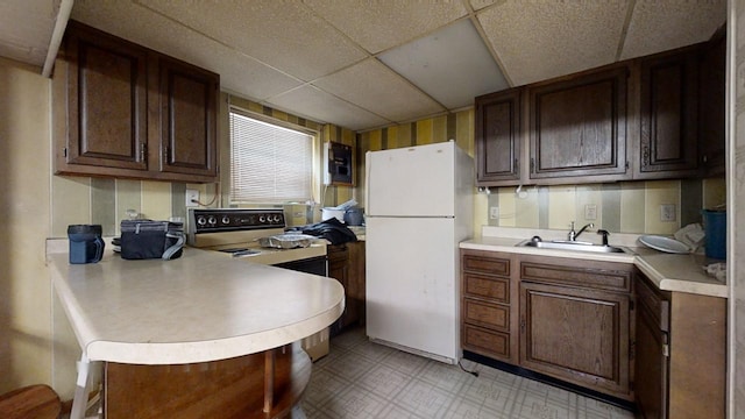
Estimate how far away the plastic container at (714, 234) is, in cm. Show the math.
Edge pixels: (714, 209), (714, 259)
Actual size ≈ 25.0 cm
Size in pixels = 259 - 209 = 50 px
Focal length ≈ 280 px
Distance = focal length × actual size / size in pixels = 280 × 25.0 / 50 = 140.0 cm
